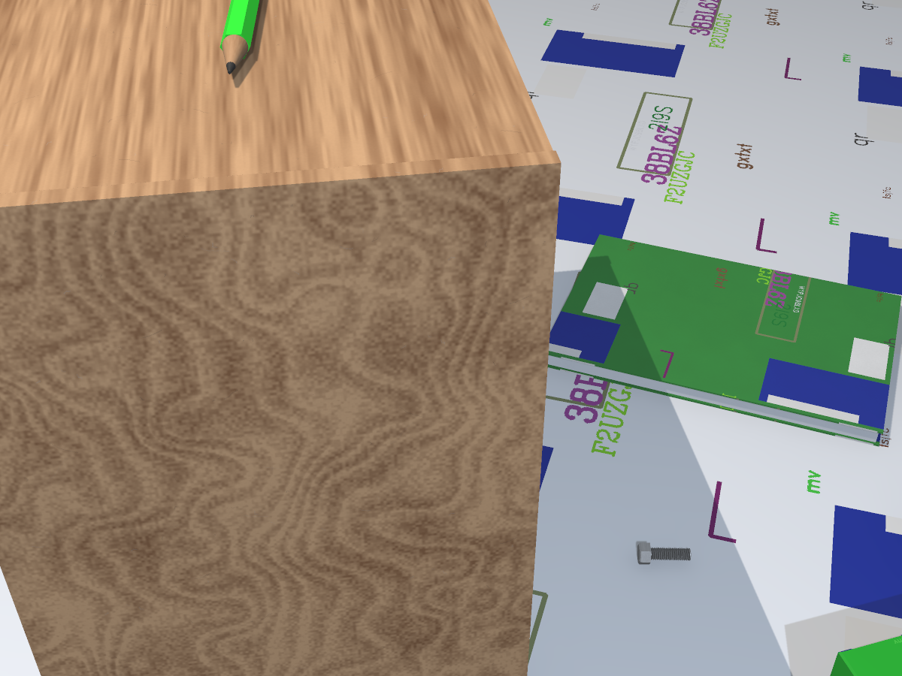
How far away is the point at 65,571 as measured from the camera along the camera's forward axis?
384 mm

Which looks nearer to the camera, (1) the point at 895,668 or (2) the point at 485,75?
(2) the point at 485,75

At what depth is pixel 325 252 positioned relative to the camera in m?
0.321

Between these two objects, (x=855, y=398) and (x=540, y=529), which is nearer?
(x=540, y=529)

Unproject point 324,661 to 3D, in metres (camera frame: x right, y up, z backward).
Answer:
(-0.047, -0.120, -0.435)

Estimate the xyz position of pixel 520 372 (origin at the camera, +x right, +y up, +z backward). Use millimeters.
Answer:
(21, -11, -360)

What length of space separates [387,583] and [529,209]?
0.518 feet

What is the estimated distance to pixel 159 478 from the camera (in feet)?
1.197

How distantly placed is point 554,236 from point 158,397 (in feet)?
0.410

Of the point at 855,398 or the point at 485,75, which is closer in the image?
the point at 485,75

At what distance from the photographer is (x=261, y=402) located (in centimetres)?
35.2

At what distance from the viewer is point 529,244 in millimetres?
330

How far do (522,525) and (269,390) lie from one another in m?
0.108

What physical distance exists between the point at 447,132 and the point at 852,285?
45.4 cm

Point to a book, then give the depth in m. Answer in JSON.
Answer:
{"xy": [731, 337], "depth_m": 0.671}

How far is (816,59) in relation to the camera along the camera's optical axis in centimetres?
97.4

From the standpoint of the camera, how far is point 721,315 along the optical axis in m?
0.688

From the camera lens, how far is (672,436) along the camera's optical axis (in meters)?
0.622
